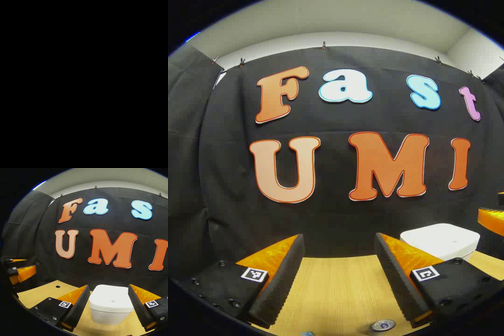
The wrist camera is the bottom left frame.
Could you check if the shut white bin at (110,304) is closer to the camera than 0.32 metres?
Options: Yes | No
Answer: Yes
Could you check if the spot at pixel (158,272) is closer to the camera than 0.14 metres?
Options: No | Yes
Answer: No
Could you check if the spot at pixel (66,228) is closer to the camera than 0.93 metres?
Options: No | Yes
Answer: Yes
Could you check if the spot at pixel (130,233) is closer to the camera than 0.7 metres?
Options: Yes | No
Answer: Yes
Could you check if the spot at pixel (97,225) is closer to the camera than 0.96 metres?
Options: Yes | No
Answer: Yes
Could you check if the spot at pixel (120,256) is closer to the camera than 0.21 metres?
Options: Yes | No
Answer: No
